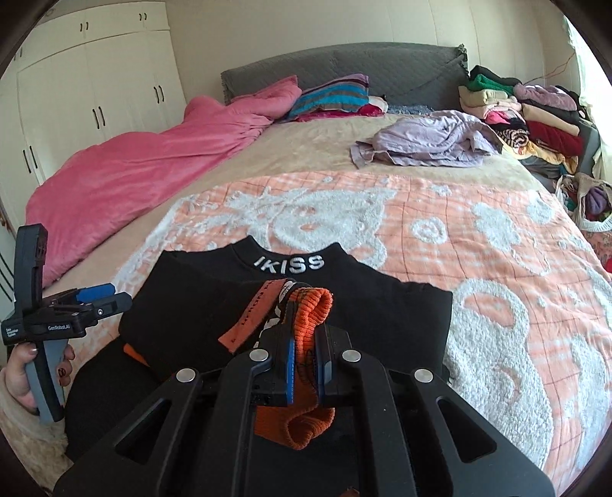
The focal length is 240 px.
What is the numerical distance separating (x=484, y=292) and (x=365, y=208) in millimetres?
238

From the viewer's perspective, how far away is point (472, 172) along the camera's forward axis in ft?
1.602

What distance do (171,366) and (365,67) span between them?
6.564 ft

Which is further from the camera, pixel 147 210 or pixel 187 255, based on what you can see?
pixel 147 210

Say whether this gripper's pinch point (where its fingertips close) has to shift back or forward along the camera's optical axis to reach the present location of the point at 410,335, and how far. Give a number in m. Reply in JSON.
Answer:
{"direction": "forward", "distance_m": 0.056}

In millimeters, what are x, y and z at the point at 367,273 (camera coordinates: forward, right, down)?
(261, 72, 25)

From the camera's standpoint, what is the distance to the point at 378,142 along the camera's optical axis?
0.597 metres

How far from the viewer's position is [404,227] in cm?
33.7

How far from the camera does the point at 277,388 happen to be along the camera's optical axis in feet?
0.205

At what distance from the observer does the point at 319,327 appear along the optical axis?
97mm

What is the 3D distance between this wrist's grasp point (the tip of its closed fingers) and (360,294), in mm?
125

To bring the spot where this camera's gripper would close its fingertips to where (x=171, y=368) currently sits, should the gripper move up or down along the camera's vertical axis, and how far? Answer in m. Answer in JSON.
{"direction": "down", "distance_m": 0.077}

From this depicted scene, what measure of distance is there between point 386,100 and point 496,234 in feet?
5.321

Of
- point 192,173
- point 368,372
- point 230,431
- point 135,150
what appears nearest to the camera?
point 230,431

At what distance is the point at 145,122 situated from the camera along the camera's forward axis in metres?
1.712

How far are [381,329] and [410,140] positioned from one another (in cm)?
58.4

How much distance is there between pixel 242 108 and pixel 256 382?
149.0 cm

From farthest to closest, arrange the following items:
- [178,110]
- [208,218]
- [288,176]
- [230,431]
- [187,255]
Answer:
[178,110] → [288,176] → [208,218] → [187,255] → [230,431]

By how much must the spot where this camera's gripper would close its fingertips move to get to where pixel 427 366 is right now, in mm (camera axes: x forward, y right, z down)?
(31, 103, 60)

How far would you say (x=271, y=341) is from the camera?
86mm

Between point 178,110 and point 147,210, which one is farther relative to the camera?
point 178,110

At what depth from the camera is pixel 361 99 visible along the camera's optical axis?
4.168 feet

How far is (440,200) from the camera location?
381 millimetres

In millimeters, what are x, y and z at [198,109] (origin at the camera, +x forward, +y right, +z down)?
(1157, -657, -878)

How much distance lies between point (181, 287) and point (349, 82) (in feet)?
5.335

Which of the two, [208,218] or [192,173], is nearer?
[208,218]

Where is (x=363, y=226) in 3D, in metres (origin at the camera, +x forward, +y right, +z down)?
(0.355, 0.092, -0.038)
